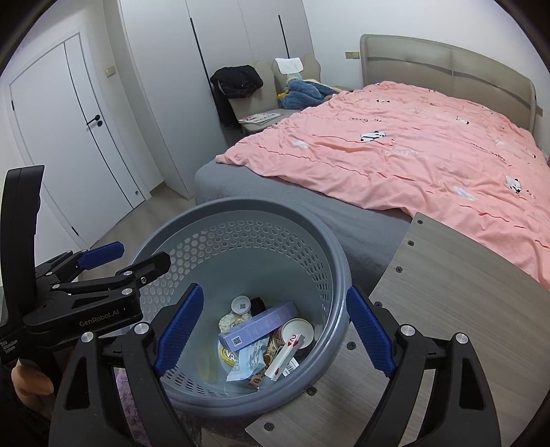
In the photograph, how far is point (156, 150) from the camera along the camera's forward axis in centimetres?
149.0

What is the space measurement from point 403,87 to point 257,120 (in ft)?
4.330

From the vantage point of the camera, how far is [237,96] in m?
1.300

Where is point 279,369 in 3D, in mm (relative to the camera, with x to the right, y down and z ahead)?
(6, 208, 269)

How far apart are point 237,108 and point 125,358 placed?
166.7cm

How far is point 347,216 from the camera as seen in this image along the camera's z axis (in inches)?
17.74

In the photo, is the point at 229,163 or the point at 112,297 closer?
the point at 112,297

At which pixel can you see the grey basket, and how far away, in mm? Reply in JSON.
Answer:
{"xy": [330, 261], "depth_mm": 201}

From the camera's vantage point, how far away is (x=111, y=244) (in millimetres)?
177

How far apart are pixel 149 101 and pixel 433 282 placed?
162.6cm

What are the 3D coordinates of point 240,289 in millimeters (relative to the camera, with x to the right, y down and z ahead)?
(-68, 115, 398)

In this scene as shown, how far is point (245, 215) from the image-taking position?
0.296 m

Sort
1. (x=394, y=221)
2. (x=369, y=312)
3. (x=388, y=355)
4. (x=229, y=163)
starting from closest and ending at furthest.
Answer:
(x=388, y=355)
(x=369, y=312)
(x=394, y=221)
(x=229, y=163)

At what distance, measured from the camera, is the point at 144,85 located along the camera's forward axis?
0.949m

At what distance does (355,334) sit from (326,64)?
280.0 cm

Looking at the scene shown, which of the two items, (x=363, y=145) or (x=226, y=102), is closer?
(x=363, y=145)

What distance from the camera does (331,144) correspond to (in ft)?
2.101

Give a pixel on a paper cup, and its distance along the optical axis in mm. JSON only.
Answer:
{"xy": [298, 328], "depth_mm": 318}

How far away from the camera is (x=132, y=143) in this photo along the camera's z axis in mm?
1489
